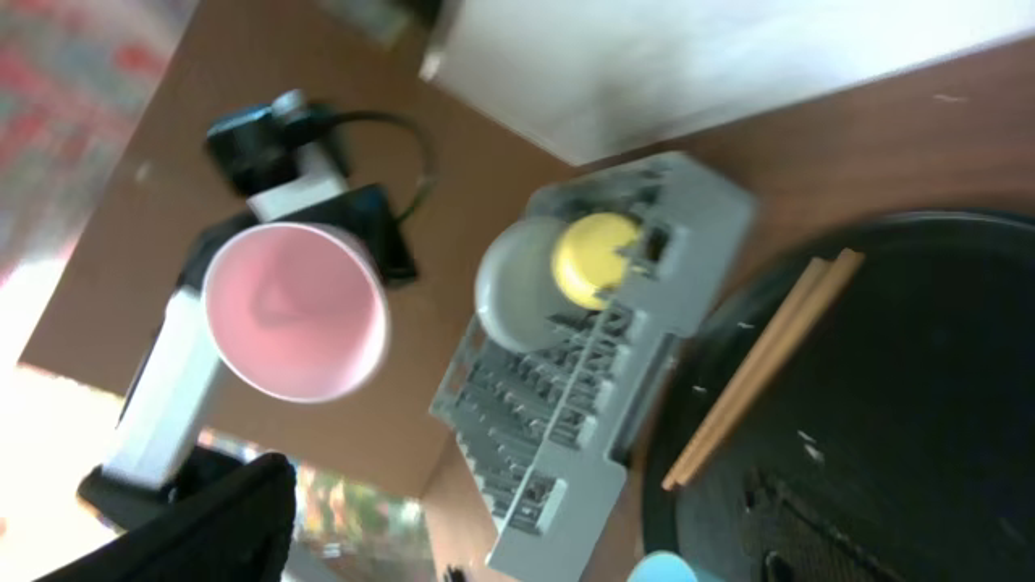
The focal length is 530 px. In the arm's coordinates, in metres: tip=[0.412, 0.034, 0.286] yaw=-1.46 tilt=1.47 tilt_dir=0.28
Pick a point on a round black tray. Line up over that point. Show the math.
Round black tray: at (890, 422)
Spot straight below the gripper: below the image
Offset right in the image ≈ -0.026 m
Offset up in the image ≈ 0.166 m
Image right, in the arm's axes = (cos(yaw), sin(yaw)) = (cos(-1.46), sin(-1.46)) = (0.111, -0.994)
Image up, in the arm's axes = (-sin(yaw), cos(yaw)) = (0.994, 0.111)
Move = offset right · image right + offset up · image up = -0.026 · (0.111, -0.994) + 0.166 · (0.994, 0.111) = (0.162, 0.044) m
Goal = tip + move = (0.412, 0.034) + (0.162, 0.044) = (0.574, 0.078) m
Length of the move = √(0.162² + 0.044²) = 0.168 m
Lined up before the move (within 0.02 m)? 0.168 ≥ 0.02, so no
